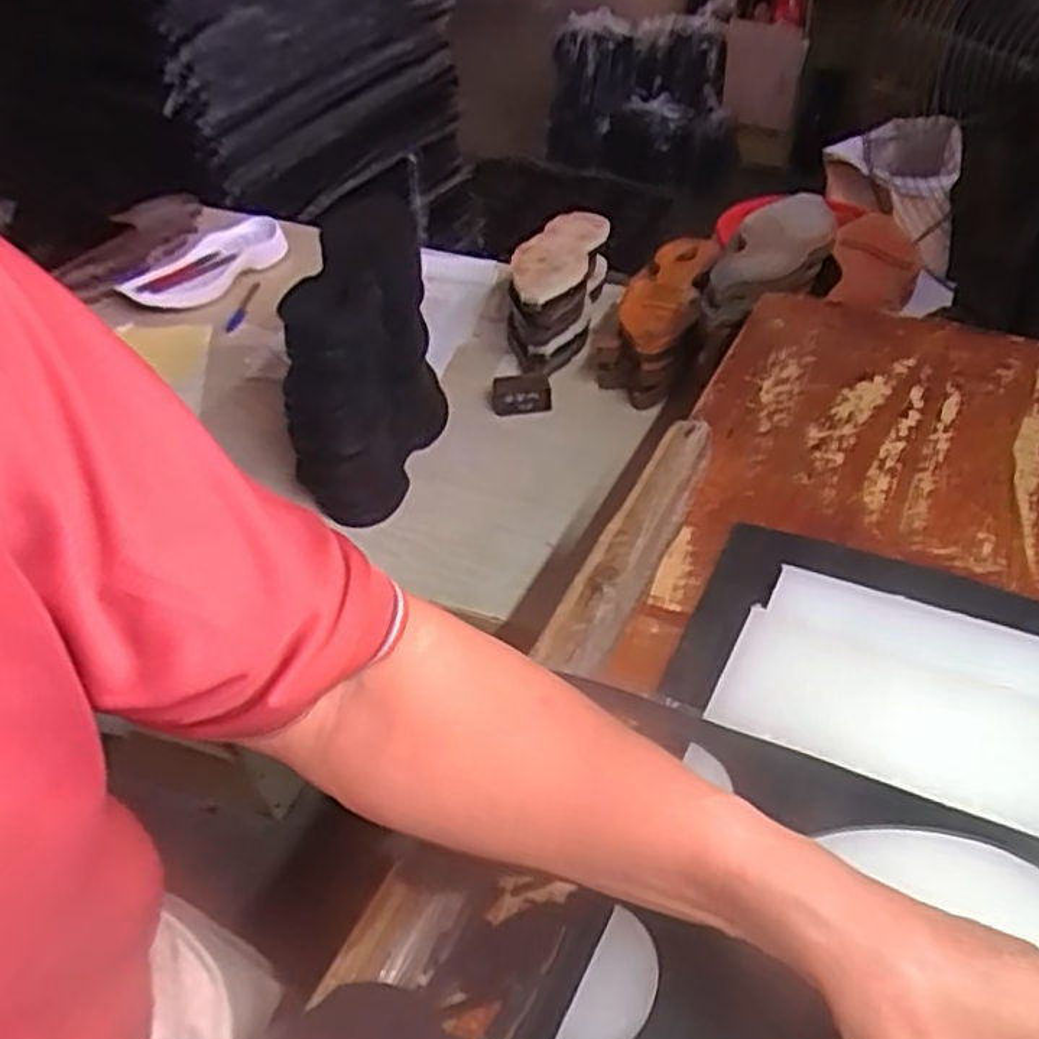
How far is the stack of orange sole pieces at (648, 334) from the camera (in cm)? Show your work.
Edge pixels: (704, 237), (635, 409)
Physical span ~ 24.7 cm
Span in the image = sqrt((704 - 635)**2 + (409 - 237)**2) = 185 px
Focal length ~ 880 px
Distance = focal length * physical span / span in the image = 880 * 24.7 / 185 = 117.5 cm
